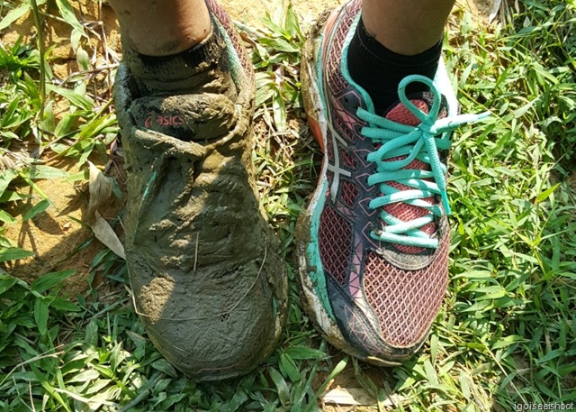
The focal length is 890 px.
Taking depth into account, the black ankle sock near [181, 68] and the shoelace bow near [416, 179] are 187 millimetres apart.
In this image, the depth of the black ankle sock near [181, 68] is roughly 547 millimetres.
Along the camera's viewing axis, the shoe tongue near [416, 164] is 627 millimetres out.
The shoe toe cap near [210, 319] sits 576 millimetres from the camera.
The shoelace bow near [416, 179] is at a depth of 626 millimetres.
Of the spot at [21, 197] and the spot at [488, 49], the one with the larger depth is the spot at [488, 49].
